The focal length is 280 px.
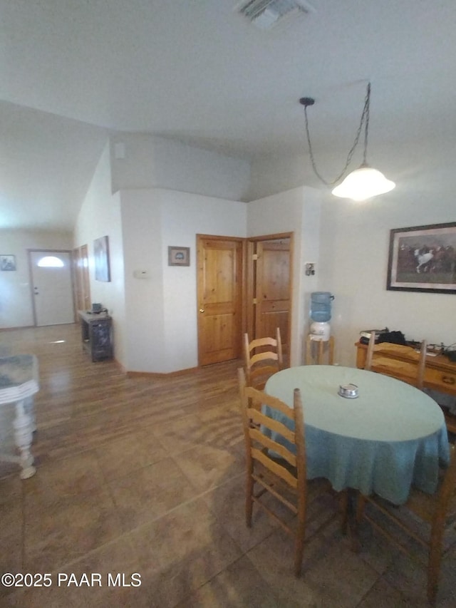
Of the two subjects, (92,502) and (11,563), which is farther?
(92,502)

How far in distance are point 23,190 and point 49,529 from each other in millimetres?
5391

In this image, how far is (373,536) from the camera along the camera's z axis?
1585 mm

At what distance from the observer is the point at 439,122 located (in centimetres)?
264

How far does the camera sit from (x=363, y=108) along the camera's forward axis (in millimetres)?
2555

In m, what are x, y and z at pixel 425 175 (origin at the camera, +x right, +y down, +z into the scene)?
(2.00, -1.30, 2.81)

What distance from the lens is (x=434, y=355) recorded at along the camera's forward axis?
8.19ft

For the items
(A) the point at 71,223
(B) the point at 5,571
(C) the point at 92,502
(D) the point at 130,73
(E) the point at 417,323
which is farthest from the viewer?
(A) the point at 71,223

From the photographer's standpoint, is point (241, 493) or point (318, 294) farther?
point (318, 294)

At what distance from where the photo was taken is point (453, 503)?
4.30 ft

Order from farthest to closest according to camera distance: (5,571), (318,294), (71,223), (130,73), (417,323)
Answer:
(71,223)
(318,294)
(417,323)
(130,73)
(5,571)

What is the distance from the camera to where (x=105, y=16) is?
66.4 inches

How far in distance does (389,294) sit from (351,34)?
238cm

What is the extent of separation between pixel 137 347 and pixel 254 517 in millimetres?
2652

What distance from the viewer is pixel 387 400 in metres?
1.63

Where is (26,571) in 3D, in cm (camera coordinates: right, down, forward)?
(-102, 136, 141)

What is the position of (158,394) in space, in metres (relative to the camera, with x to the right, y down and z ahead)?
(-0.84, 1.09, 3.35)

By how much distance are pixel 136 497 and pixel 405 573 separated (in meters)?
1.58

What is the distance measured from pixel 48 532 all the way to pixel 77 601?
471 mm

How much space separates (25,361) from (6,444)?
0.84 meters

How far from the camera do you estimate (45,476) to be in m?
2.03

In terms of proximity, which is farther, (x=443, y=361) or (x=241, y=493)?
(x=443, y=361)

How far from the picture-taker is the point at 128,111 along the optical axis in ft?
9.41
